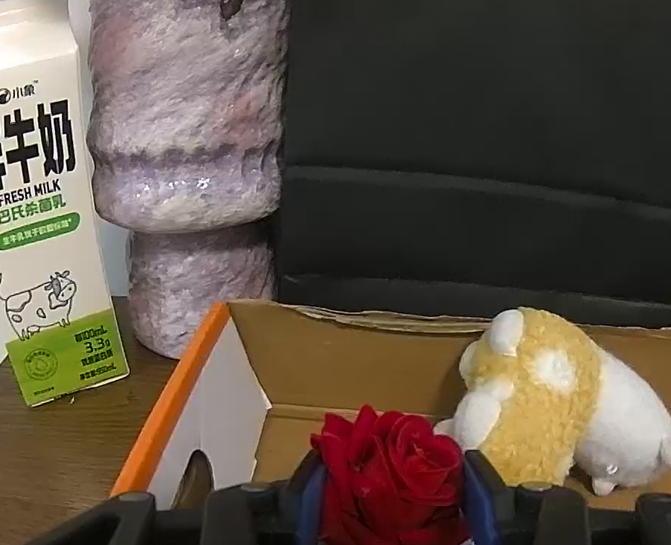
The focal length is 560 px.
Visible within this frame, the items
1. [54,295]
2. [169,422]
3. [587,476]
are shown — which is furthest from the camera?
[54,295]

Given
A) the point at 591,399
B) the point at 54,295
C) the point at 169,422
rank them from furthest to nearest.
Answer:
the point at 54,295
the point at 591,399
the point at 169,422

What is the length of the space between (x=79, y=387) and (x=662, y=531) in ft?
1.060

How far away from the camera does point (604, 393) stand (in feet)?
0.737

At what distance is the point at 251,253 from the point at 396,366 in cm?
11.9

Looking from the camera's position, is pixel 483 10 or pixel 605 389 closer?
pixel 605 389

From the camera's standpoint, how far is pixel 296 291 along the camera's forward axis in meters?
0.325

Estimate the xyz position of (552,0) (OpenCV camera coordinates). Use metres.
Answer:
(0.108, -0.146, 0.250)

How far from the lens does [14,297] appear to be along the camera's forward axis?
27.3 centimetres

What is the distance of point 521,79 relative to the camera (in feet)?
0.884

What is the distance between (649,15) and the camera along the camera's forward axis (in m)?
0.239

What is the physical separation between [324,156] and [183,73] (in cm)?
8.8

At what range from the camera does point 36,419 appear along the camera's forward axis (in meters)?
0.291

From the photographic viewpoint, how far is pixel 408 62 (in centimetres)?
27.4

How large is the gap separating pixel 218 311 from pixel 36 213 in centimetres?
11.7

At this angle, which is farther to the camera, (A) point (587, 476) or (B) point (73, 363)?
(B) point (73, 363)

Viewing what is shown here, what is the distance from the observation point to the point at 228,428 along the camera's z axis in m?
0.245

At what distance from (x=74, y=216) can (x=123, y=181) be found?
3.3 centimetres

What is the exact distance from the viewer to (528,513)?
0.096 m

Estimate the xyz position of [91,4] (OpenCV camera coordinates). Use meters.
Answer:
(-0.139, -0.152, 0.264)

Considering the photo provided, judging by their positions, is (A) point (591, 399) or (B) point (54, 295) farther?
(B) point (54, 295)

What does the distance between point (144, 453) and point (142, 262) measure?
0.596 feet

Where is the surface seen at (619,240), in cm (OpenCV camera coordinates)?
(16.4, -2.1, 29.3)
